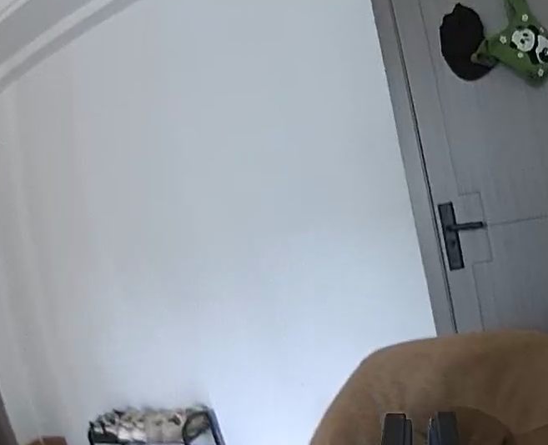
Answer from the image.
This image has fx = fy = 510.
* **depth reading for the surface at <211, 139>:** 207 cm.
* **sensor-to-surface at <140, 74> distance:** 222 cm.
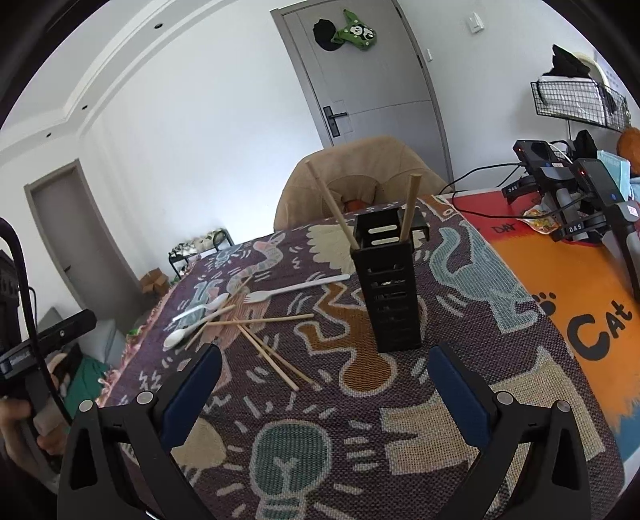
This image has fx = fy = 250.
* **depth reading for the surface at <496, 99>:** 63 cm.
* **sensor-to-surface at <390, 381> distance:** 21 cm.
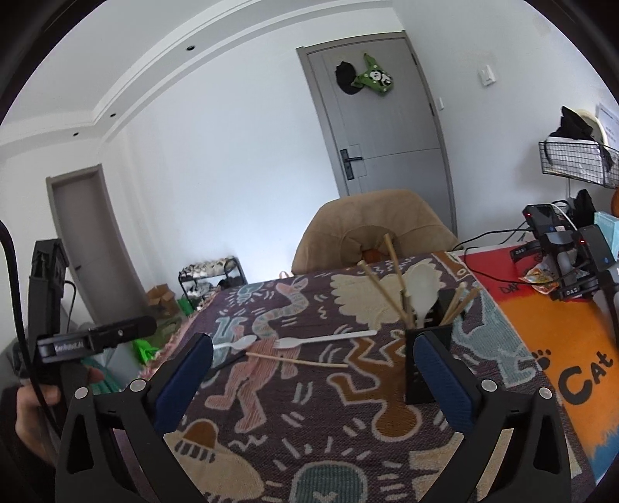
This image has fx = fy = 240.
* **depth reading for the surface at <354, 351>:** 35 cm.
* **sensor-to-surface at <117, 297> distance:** 199 cm.
